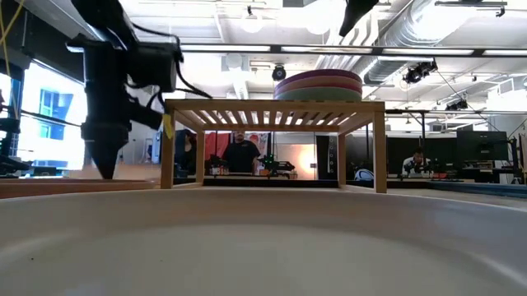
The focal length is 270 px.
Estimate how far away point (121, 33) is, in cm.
38.6
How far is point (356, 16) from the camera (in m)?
0.472
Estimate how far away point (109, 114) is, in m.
0.404
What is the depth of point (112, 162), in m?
0.423
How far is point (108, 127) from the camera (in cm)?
35.0
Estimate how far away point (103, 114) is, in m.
0.400
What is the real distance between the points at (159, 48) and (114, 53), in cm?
6.4
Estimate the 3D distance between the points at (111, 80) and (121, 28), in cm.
7.7
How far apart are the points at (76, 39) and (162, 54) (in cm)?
12.1
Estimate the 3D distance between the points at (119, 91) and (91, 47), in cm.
6.9
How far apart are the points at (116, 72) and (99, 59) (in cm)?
2.7
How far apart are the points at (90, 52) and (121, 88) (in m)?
0.061
